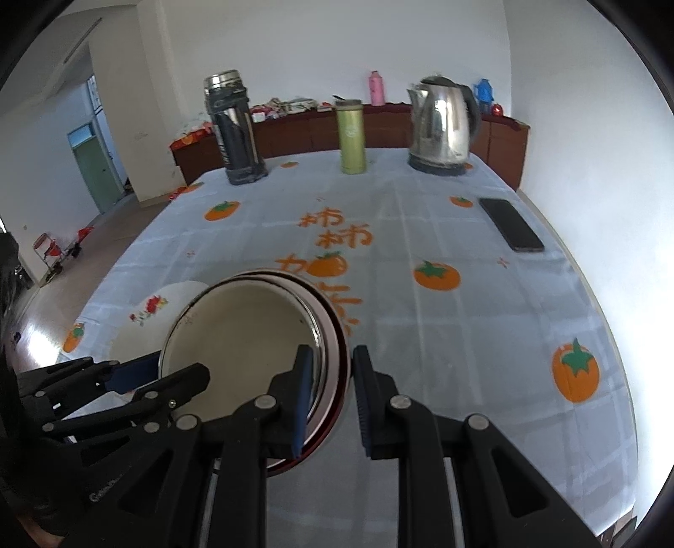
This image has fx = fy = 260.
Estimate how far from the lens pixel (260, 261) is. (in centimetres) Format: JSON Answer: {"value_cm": 38.0}
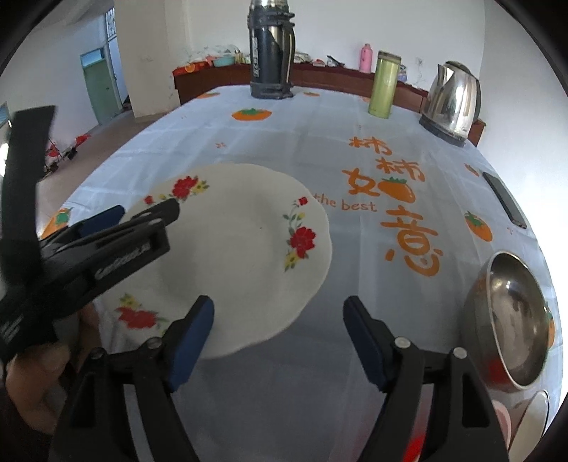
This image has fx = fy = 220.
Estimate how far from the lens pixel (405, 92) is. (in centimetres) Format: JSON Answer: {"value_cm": 144.7}
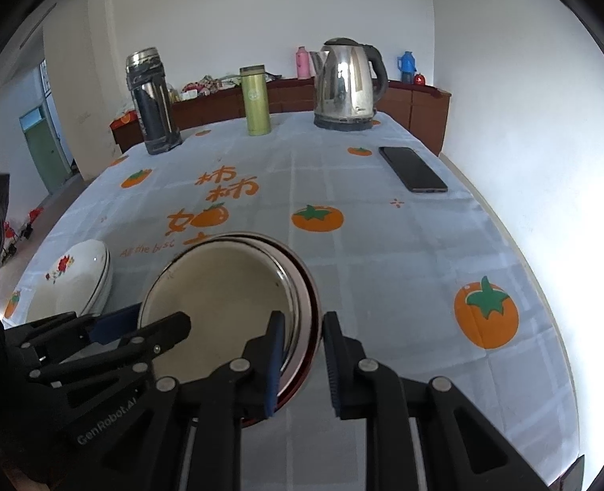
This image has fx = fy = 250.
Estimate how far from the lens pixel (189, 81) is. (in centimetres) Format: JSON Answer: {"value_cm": 204.2}
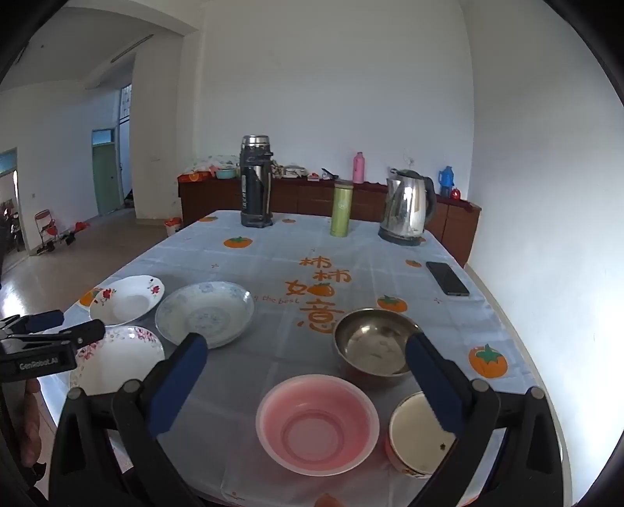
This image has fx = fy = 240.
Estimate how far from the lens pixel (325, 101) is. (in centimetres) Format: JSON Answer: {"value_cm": 226.6}
